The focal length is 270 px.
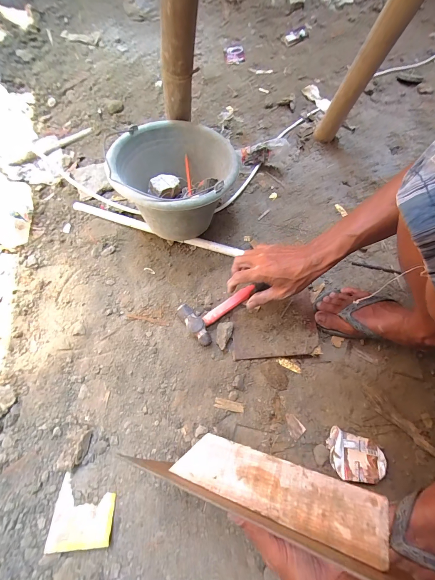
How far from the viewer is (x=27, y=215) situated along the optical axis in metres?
0.64

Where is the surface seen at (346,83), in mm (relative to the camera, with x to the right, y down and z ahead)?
(296, -474, 613)

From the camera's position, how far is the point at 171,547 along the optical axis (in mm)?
409

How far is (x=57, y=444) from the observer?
1.517ft

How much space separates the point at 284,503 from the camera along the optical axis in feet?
0.90

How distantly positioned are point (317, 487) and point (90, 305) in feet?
1.70

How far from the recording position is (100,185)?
2.289ft

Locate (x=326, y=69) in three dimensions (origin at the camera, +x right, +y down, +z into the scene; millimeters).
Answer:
(381, -768, 930)

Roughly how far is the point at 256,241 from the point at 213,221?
0.390 feet

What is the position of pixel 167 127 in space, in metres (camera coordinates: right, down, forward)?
(-0.108, -0.349, 0.573)

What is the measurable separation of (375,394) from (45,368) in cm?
64.1

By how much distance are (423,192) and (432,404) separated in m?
0.49

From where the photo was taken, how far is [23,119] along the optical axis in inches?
31.06

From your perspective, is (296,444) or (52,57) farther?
(52,57)

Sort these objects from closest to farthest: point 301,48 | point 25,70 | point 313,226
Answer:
point 313,226, point 25,70, point 301,48

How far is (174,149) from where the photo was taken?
620 mm

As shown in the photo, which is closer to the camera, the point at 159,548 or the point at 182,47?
the point at 159,548

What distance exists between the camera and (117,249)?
2.090 ft

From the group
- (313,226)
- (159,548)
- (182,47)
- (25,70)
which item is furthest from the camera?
(25,70)

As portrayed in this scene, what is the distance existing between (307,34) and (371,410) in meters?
1.30

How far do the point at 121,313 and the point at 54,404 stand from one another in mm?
206

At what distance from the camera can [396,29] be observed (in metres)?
0.51

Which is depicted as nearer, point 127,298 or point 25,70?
point 127,298
